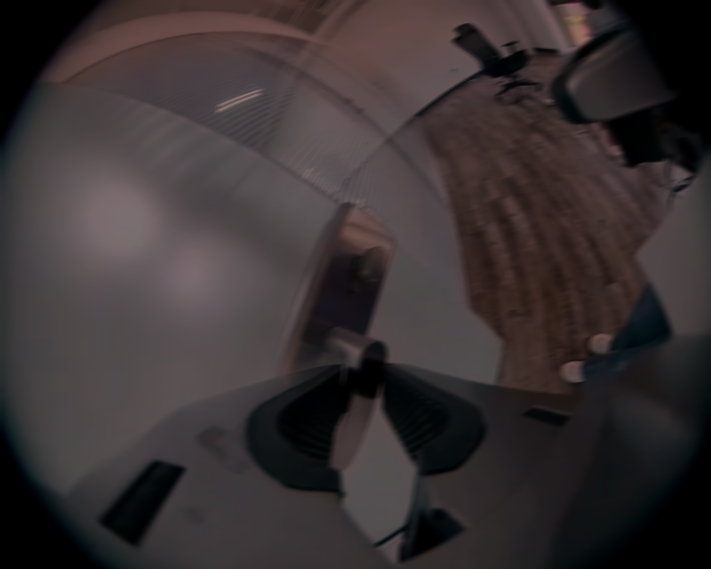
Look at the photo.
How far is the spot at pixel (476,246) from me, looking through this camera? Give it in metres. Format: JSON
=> {"answer_m": 1.002}
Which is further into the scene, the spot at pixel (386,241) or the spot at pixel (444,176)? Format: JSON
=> {"answer": "spot at pixel (444,176)"}
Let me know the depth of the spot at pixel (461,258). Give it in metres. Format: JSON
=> {"answer_m": 1.060}
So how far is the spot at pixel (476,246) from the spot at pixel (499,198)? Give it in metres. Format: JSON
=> {"answer_m": 0.451}
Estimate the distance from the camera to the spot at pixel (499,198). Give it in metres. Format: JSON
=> {"answer_m": 0.953}
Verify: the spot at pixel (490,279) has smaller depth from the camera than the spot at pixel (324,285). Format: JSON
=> {"answer": false}
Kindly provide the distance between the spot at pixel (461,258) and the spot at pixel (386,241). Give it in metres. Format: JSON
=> {"answer_m": 1.153}
